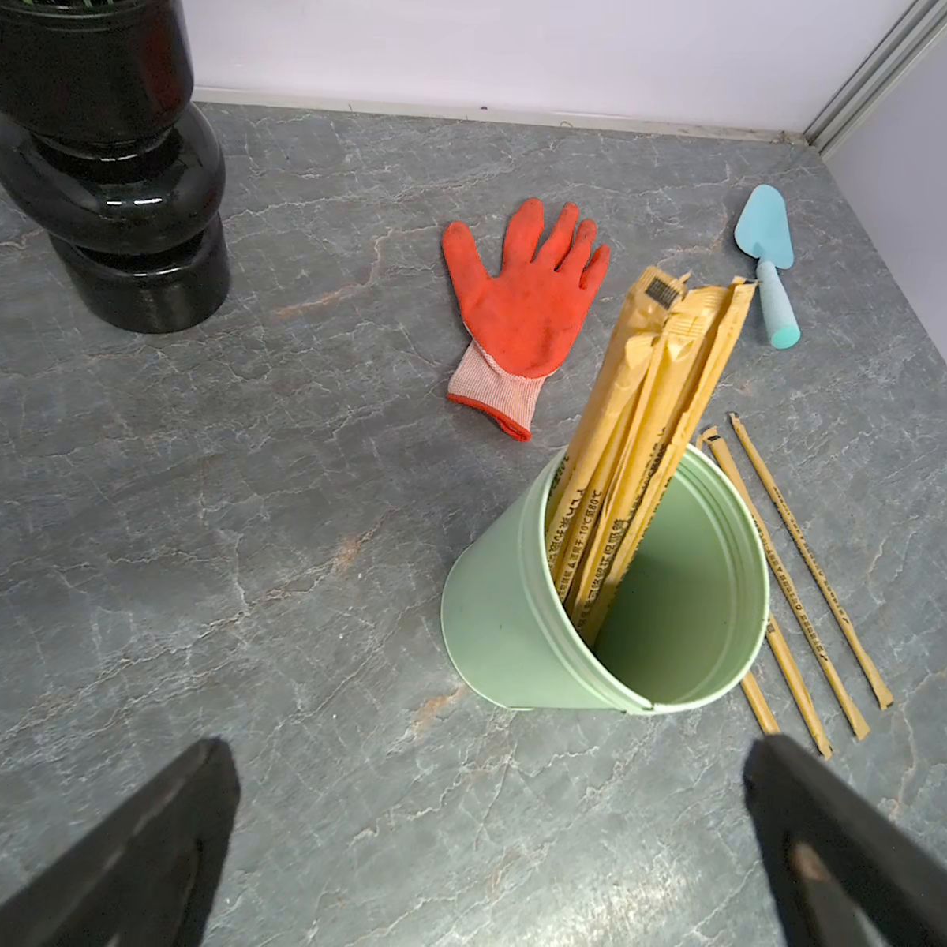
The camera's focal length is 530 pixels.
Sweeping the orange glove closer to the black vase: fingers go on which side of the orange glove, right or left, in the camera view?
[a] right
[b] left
a
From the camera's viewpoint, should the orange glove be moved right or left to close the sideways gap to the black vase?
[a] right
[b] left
b
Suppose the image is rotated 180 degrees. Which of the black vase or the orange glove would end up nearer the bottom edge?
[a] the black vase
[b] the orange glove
a
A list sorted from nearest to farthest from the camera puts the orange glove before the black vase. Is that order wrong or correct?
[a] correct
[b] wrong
b
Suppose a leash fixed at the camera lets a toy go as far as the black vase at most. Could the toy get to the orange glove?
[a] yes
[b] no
b
